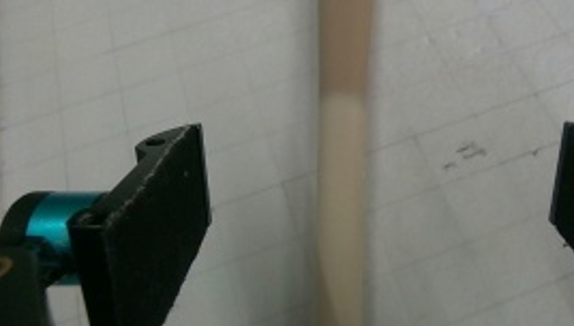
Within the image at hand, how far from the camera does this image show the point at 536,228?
0.134 m

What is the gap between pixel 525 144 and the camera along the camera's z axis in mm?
144

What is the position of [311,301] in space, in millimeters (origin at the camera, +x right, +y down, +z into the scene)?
(8, 40, 137)

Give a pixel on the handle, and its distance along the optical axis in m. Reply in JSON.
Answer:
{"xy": [345, 91], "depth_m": 0.159}

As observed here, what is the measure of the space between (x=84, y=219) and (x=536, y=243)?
0.121 meters

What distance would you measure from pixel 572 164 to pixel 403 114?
7.1cm

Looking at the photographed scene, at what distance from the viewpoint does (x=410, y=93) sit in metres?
0.158

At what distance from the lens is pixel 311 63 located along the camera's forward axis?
170 mm

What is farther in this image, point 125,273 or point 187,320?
point 187,320

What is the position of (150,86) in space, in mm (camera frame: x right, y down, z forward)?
(-50, -29, 177)

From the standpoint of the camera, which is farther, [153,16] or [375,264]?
[153,16]

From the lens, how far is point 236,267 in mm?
144

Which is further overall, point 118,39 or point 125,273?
point 118,39

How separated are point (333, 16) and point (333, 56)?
0.018m

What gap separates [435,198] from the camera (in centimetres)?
14.2

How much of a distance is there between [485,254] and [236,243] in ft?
0.245

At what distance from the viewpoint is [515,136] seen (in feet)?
0.479

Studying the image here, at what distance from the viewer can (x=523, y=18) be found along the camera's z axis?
0.164 metres
